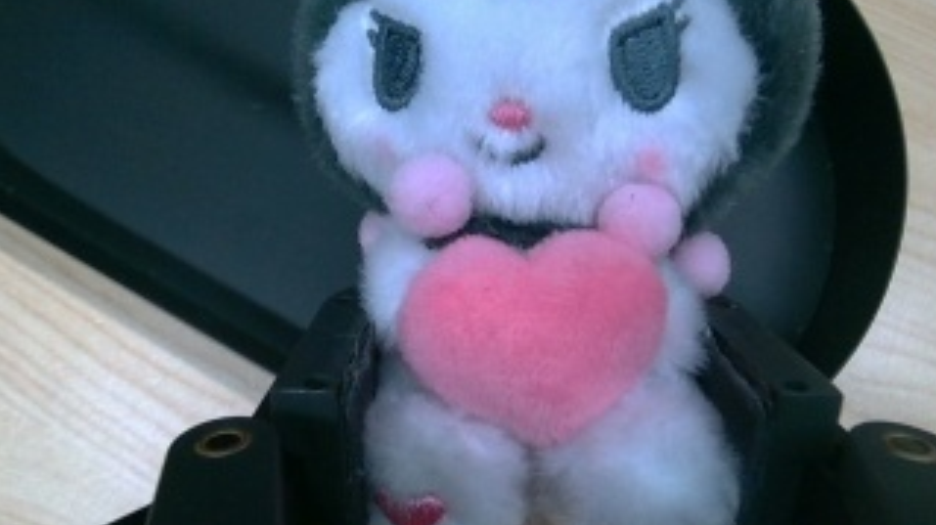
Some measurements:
Prompt: From the camera, how far is the pink felt heart near <532, 327>?
a: 13.0 cm b: 55.0 cm c: 6.3 cm d: 26.7 cm
Response: c

Prompt: What gripper opening do I need for the pink felt heart near <532, 327>?
a: 5.1 cm b: 2.5 cm
Response: b

Prompt: How far away does the small plush doll near <550, 101> sit from the point where this was shot?
a: 13.0 cm b: 6.9 cm
Response: b

Prompt: The small plush doll near <550, 101> from the pink felt heart near <532, 327>, distance?
a: 2.5 cm b: 1.2 cm
Response: a

